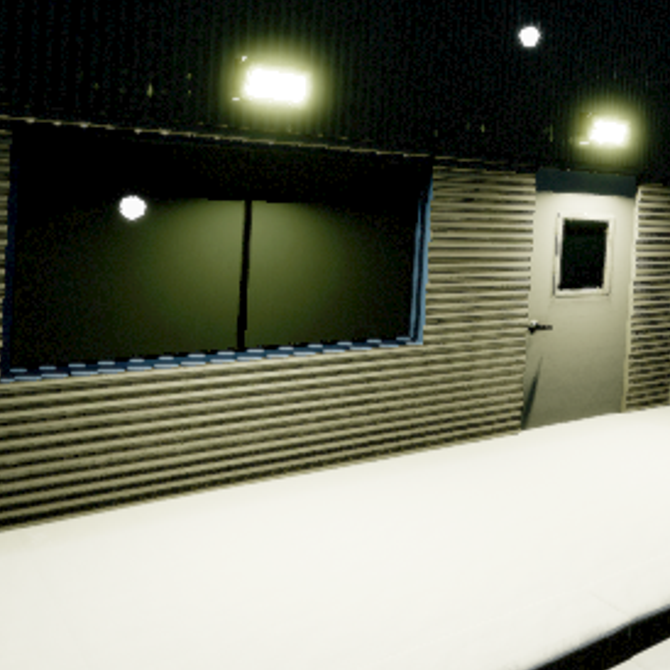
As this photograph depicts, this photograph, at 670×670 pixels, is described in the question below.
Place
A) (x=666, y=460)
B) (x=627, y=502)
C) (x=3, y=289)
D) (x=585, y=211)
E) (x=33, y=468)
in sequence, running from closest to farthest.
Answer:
1. (x=3, y=289)
2. (x=33, y=468)
3. (x=627, y=502)
4. (x=666, y=460)
5. (x=585, y=211)

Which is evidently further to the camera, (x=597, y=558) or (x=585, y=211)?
(x=585, y=211)

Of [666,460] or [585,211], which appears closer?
[666,460]

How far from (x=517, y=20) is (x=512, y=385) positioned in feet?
10.5

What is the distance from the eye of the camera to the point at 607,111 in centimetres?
708

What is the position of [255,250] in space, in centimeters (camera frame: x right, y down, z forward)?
(-55, -64, 555)

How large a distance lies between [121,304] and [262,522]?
1.63m

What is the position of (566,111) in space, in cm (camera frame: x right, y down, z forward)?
(212, -206, 678)

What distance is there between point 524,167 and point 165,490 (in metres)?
3.87

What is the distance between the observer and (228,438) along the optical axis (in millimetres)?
5597

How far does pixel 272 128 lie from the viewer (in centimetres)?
529

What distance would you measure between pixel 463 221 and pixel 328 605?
331 centimetres

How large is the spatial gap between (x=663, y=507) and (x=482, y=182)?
281 cm

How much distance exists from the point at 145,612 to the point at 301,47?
3581 mm

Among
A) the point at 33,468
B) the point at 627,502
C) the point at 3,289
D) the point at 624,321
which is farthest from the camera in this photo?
the point at 624,321

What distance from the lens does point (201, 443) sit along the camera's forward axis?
18.0 feet

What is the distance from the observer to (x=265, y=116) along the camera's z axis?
5.24m

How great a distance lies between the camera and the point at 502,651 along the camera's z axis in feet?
12.5

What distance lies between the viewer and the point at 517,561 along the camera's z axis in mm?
4757

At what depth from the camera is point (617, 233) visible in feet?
24.7

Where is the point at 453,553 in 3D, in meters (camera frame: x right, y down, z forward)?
(0.71, 1.23, 4.82)

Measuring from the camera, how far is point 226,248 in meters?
5.43

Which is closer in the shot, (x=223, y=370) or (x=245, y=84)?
(x=245, y=84)
